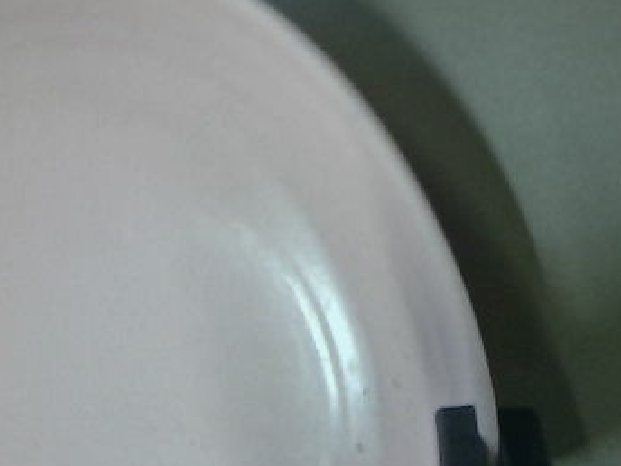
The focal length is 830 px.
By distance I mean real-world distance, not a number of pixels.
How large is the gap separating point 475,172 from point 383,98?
24mm

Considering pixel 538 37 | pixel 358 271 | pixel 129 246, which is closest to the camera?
pixel 538 37

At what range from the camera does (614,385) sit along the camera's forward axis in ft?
0.530

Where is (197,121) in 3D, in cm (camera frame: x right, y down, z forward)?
(-2.5, -2.5, 18.8)

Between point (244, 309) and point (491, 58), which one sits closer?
point (491, 58)

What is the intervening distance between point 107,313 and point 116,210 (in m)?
0.027

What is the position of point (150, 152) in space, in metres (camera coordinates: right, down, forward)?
(-0.036, -0.019, 0.198)

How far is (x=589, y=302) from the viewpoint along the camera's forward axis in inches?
6.30

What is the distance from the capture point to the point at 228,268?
0.198 meters

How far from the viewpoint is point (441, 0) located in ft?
0.521

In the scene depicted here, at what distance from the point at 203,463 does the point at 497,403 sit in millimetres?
78

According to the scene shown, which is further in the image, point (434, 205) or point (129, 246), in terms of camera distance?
point (129, 246)

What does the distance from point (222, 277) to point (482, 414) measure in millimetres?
72

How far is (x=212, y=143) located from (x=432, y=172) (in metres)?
0.052

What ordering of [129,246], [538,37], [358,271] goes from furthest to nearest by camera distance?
1. [129,246]
2. [358,271]
3. [538,37]

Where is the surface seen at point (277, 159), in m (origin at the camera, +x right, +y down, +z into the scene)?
(-0.007, -0.016, 0.183)

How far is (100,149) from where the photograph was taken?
8.02 inches

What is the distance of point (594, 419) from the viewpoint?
0.165 m

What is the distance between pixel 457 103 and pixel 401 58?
1.5cm

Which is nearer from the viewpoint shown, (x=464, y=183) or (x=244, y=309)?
(x=464, y=183)

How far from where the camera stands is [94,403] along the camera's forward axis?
22.7 centimetres

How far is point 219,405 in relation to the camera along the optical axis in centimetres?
20.8

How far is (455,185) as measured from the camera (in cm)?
16.6
